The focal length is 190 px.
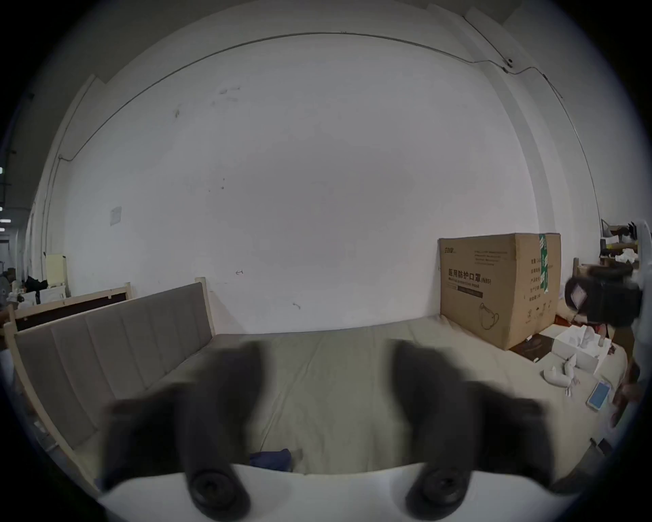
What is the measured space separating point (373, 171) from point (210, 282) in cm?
124.1

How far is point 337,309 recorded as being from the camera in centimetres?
112.0

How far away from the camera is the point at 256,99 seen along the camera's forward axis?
1033 mm

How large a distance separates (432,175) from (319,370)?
51.77 inches

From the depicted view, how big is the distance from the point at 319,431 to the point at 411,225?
1131mm

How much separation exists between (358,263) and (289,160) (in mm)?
755

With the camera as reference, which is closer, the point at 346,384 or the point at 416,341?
the point at 346,384

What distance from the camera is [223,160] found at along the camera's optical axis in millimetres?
1055

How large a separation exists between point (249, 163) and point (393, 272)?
1.133 m

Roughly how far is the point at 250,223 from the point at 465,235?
142.9 cm

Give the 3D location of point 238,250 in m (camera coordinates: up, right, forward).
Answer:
(0.070, -0.530, 1.091)

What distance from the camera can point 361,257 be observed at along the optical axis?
3.652ft

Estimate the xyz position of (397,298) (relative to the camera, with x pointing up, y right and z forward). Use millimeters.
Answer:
(-229, 441, 1128)

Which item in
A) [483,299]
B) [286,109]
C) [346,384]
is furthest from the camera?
[286,109]

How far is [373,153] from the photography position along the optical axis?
3.541 feet

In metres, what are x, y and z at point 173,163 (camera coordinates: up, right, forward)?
(0.747, -1.159, 1.035)

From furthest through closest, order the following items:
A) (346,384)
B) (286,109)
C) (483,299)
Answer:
1. (286,109)
2. (483,299)
3. (346,384)

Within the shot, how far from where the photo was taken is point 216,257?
108.8 centimetres

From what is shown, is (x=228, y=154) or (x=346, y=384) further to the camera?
(x=228, y=154)

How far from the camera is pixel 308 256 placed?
1105mm

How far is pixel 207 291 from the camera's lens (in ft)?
3.592

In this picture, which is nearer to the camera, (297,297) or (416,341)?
(416,341)

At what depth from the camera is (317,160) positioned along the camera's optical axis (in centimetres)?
107.6
